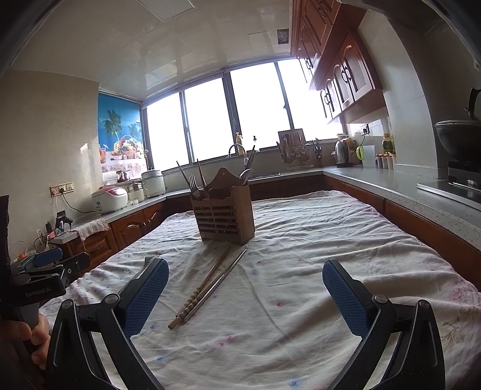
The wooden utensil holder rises 120mm from the table.
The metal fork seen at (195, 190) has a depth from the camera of 484mm.
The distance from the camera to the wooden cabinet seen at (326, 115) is 1688mm.
